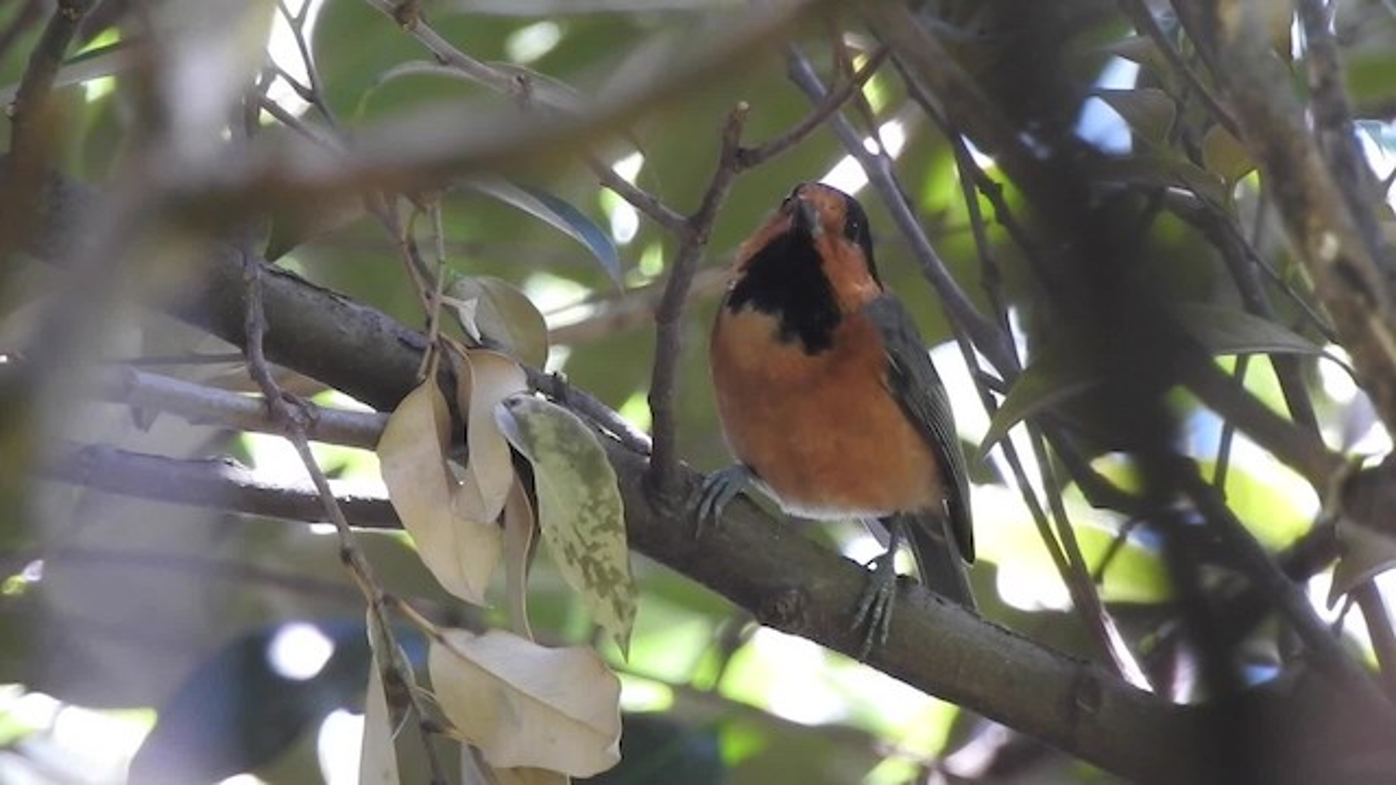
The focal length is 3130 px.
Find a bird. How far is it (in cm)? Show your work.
Position in the image: (836, 397)
Opposite edges: (766, 219), (884, 642)
Size in pixels = √((884 - 766)² + (642 - 219)²) = 439 px
Physical size ≈ 10.7 cm
Depth = focal length · physical size / size in pixels = 3130 · 10.7 / 439 = 76.3 cm
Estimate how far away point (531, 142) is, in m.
0.330
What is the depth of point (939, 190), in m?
0.757
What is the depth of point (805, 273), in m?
0.768
